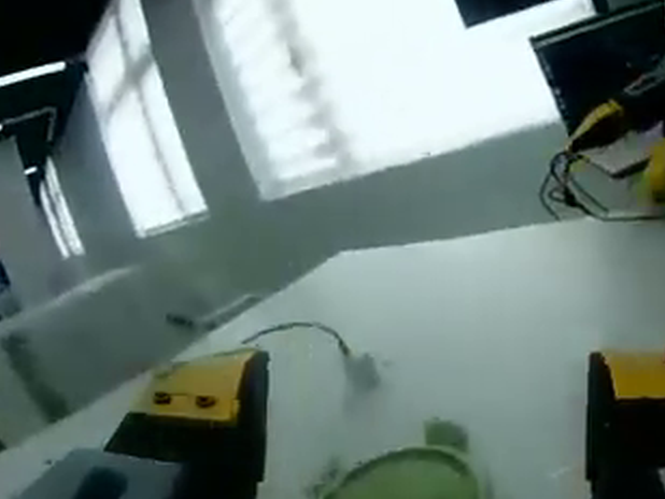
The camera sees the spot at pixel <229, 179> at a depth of 2.43 meters.
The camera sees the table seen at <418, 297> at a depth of 0.81 meters.
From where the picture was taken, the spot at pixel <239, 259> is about 2.67 meters away.
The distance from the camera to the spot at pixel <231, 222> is 2.57 meters.
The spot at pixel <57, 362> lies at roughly 1.30 meters from the camera.
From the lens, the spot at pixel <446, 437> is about 0.41 meters away.
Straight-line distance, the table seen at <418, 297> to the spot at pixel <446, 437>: 0.41 meters.
